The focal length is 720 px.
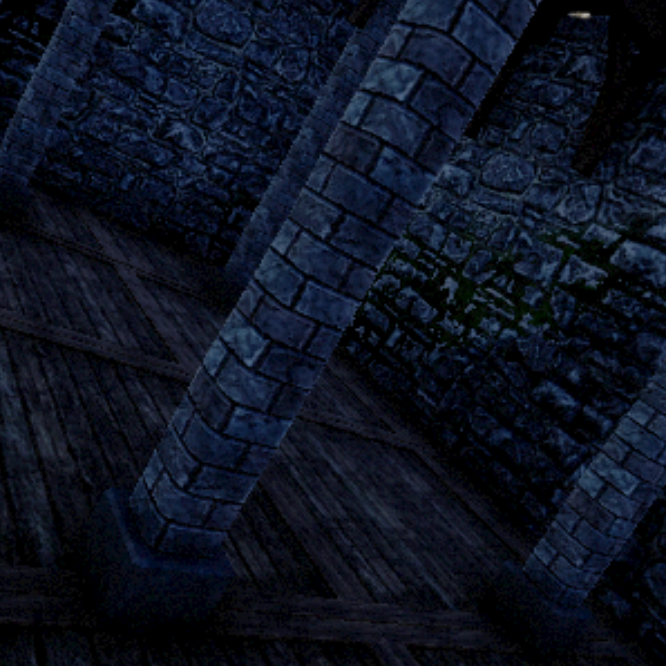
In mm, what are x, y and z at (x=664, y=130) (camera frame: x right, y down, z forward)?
(3926, -2417, 8594)

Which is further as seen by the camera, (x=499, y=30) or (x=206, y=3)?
(x=206, y=3)

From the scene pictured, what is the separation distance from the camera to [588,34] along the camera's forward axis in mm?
9884

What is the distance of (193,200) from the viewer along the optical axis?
12.0 meters

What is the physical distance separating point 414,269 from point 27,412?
7438 millimetres

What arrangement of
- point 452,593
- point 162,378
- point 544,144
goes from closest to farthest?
point 452,593
point 162,378
point 544,144

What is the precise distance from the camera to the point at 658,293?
8061mm

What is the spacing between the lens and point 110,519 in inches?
128

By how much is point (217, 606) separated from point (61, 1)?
30.0ft

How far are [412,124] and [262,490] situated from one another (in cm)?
321

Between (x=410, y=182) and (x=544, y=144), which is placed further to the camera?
(x=544, y=144)

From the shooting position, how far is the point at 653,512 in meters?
6.94

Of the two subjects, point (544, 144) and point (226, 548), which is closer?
point (226, 548)

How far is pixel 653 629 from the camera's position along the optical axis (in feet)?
21.3

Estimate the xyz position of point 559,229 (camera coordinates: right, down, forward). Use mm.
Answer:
(2897, -1351, 9278)

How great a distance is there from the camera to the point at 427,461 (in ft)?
26.8

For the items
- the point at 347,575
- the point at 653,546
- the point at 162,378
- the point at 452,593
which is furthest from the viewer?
the point at 653,546

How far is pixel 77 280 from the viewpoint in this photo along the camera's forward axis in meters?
7.39

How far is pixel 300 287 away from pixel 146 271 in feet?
21.8

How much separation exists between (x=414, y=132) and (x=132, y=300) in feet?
18.4

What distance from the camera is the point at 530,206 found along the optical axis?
31.9 feet

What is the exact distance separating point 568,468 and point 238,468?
5615mm

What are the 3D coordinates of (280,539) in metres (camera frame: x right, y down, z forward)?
(-0.35, 1.34, 4.70)
